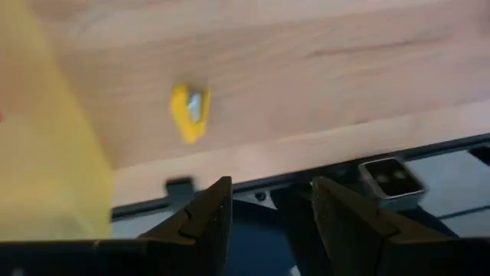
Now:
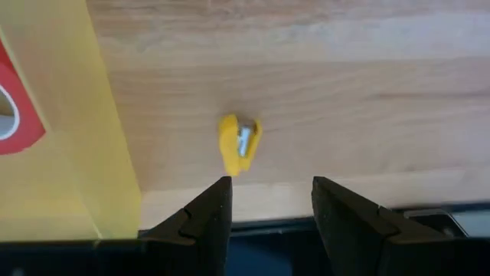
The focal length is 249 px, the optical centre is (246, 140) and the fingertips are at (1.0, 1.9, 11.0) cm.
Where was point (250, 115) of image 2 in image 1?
[199, 84]
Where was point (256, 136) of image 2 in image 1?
[206, 102]
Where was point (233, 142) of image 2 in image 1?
[185, 112]
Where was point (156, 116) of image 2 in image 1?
[112, 94]
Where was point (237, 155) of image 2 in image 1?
[192, 123]
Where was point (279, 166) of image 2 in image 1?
[237, 131]
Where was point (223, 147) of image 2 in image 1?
[178, 118]
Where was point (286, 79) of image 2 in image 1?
[226, 44]
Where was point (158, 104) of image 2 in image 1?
[111, 82]
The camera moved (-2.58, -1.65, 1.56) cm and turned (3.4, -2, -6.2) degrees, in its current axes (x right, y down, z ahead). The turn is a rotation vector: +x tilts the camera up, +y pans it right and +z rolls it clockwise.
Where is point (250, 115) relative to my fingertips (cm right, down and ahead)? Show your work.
In image 1: (199, 84)
Lens distortion: small
Corrected for the turn = (199, 84) rotated by (-3.4, 2, 6.2) degrees = (214, 95)
Disparity in x = 214 − 250 = -36 px
Pixels from centre = 214 − 246 = -32 px
Depth = (focal length × move right − pixels from centre × move ahead) ÷ disparity = (249 × (-2.58) − (-32) × 1.56) ÷ (-36) = (-642.42 − (-49.92)) ÷ (-36) = -592.5 ÷ (-36) = 16.5 cm
Right of the camera = (x − centre x) × depth ÷ focal length = (250 − 246) × 16.5 ÷ 249 = 0.3 cm
Down from the camera = (y − centre y) × depth ÷ focal length = (115 − 140) × 16.5 ÷ 249 = -1.7 cm
Offset = (right, down, depth) − fingertips = (0.3, -1.7, 16.5) − (1.0, 1.9, 11.0) = (-0.7, -3.6, 5.5) cm
Between the fingers? no
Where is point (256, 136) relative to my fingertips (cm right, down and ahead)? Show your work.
In image 1: (206, 102)
Lens distortion: small
Corrected for the turn = (206, 102) rotated by (-3.4, 2, 6.2) degrees = (219, 114)
Disparity in x = 219 − 256 = -37 px
Pixels from centre = 219 − 246 = -27 px
Depth = (focal length × move right − pixels from centre × move ahead) ÷ disparity = (249 × (-2.58) − (-27) × 1.56) ÷ (-37) = (-642.42 − (-42.12)) ÷ (-37) = -600.3 ÷ (-37) = 16.2 cm
Right of the camera = (x − centre x) × depth ÷ focal length = (256 − 246) × 16.2 ÷ 249 = 0.7 cm
Down from the camera = (y − centre y) × depth ÷ focal length = (136 − 140) × 16.2 ÷ 249 = -0.3 cm
Offset = (right, down, depth) − fingertips = (0.7, -0.3, 16.2) − (1.0, 1.9, 11.0) = (-0.3, -2.2, 5.2) cm
Between the fingers? no
